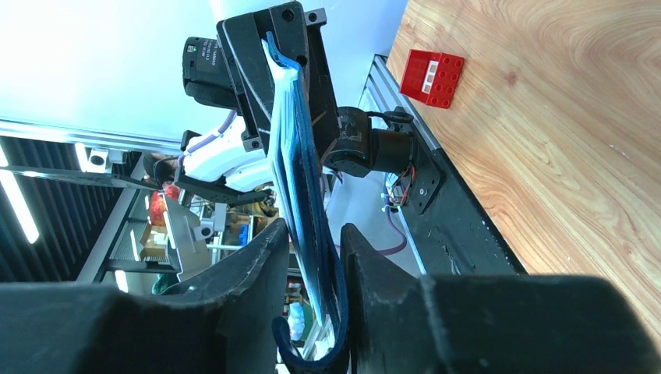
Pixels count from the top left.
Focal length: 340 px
Roughly how far is point (129,89) from point (602,252) in the actual scene? In centimetres, please. Tell me briefly.
Close to 80.6 cm.

Which one is farther, camera-wise: point (602,252) or point (528,65)? Tell me briefly.
Point (528,65) is the farther one.

Give me the range from the camera to point (129,89). In centimetres, please. Tell me briefly.
I'd estimate 69.8 cm.

